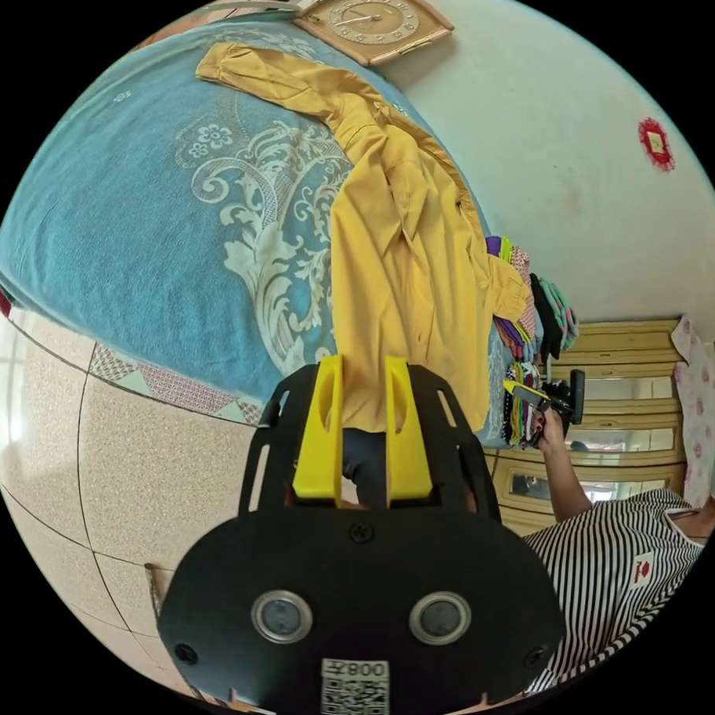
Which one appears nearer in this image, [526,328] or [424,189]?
[424,189]

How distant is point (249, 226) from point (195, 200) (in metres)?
0.07

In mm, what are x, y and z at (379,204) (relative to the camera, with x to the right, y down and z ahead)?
(32, -229, 286)

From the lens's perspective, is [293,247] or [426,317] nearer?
[293,247]

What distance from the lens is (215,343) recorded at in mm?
174

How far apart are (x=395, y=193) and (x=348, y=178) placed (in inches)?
5.10

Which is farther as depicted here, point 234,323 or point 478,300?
point 478,300

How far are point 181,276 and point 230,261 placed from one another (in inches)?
1.93

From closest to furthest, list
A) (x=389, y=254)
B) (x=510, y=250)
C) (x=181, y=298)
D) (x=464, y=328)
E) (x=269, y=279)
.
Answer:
(x=181, y=298)
(x=269, y=279)
(x=389, y=254)
(x=464, y=328)
(x=510, y=250)

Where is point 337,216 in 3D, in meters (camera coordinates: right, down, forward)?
(-0.025, -0.175, 0.242)

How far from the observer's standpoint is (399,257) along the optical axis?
35.3cm

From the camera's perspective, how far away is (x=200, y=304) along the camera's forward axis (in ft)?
0.53

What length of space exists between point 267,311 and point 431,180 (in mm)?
559

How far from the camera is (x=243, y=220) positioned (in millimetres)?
186

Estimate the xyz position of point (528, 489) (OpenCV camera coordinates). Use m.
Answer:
(1.561, 1.186, 1.418)

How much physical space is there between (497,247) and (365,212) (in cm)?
96.2

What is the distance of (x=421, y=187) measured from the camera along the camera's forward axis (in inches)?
13.50

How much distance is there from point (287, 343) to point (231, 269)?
0.307 feet

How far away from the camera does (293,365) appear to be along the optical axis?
230 mm

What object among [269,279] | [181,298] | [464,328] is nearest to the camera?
[181,298]

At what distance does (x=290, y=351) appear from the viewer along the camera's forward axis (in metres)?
0.23

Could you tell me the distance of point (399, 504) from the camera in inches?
2.34

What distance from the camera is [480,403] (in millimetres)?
610
